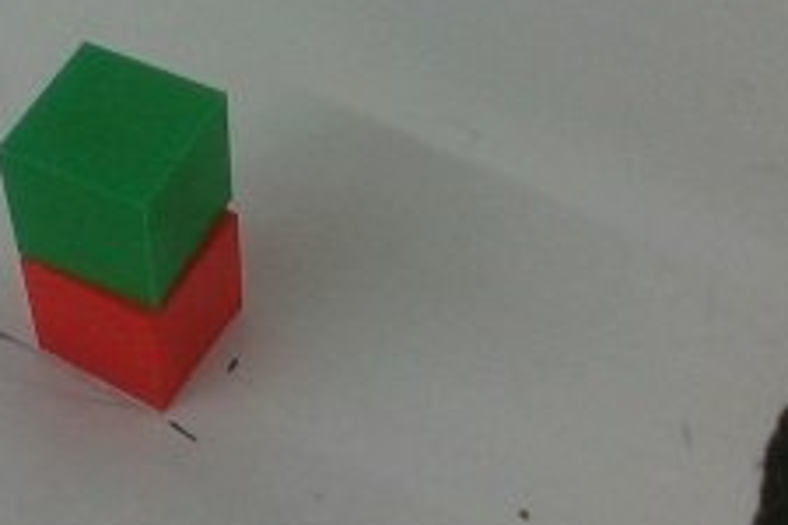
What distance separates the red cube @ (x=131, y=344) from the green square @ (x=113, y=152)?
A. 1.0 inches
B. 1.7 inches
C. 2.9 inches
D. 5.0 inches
C
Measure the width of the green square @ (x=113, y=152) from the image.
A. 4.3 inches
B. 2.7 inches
B
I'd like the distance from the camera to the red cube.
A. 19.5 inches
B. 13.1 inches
A
